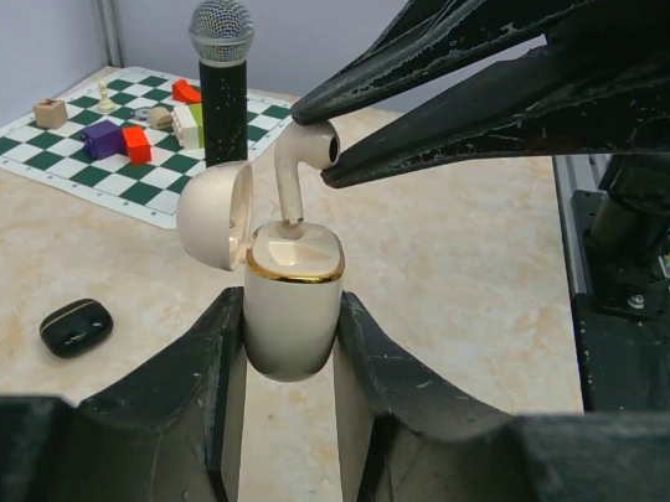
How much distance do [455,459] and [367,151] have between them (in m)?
0.105

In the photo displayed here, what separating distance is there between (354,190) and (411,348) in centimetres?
23.8

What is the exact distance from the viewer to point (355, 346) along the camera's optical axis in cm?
10.3

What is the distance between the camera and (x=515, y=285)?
52.4 cm

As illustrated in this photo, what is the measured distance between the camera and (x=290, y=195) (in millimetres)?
135

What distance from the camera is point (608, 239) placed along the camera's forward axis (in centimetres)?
54.3

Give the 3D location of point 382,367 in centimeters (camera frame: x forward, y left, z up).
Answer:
(9.3, -0.8, -2.0)

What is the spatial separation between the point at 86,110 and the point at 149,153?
0.180 meters

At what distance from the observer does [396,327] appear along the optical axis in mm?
468

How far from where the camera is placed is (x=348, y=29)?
0.791 metres

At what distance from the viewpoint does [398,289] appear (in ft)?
1.657

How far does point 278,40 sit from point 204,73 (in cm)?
44.4

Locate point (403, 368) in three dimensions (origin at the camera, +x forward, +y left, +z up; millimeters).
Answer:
(93, -11, -20)

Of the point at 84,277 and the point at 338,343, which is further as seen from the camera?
the point at 84,277

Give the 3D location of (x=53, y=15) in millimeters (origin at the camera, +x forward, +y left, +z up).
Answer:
(749, 418, 351)

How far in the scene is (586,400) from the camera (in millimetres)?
433

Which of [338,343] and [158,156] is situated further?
[158,156]

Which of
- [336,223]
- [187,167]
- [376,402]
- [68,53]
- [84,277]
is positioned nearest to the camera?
[376,402]

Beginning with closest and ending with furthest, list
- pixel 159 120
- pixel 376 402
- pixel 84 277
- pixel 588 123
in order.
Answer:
pixel 376 402, pixel 588 123, pixel 84 277, pixel 159 120

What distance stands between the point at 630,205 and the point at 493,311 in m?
0.161

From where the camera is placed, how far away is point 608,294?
0.509 meters

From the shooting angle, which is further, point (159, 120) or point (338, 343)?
point (159, 120)

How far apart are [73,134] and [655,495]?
75.9 cm
